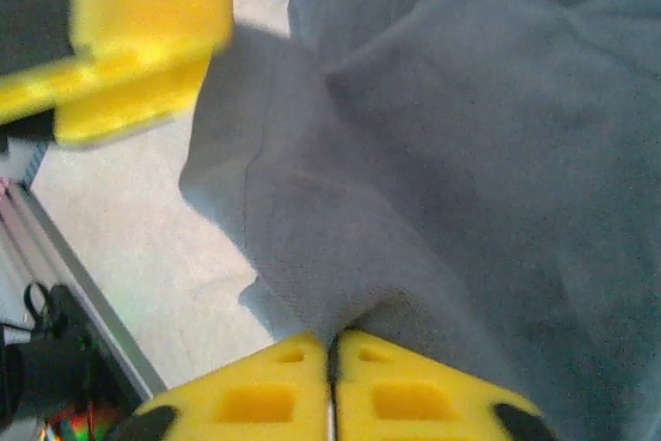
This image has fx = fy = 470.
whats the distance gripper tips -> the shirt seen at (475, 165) 9.9 cm
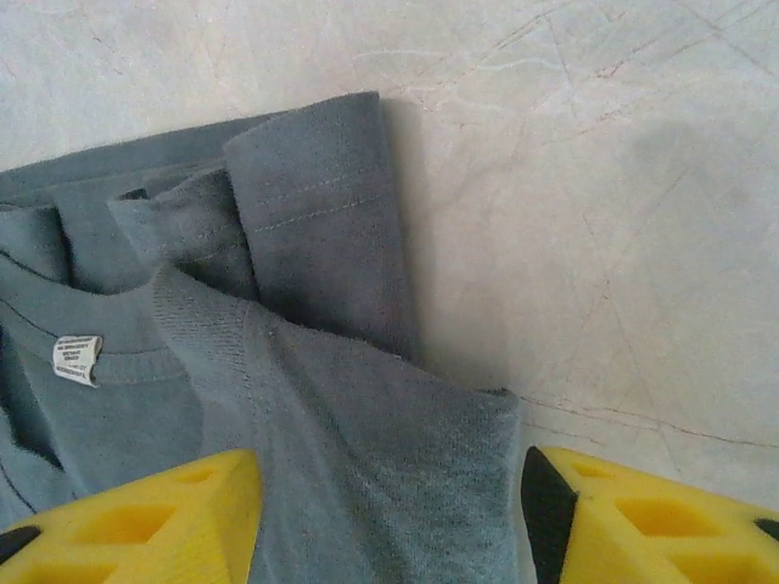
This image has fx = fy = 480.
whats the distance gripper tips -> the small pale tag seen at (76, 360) 14.8 cm
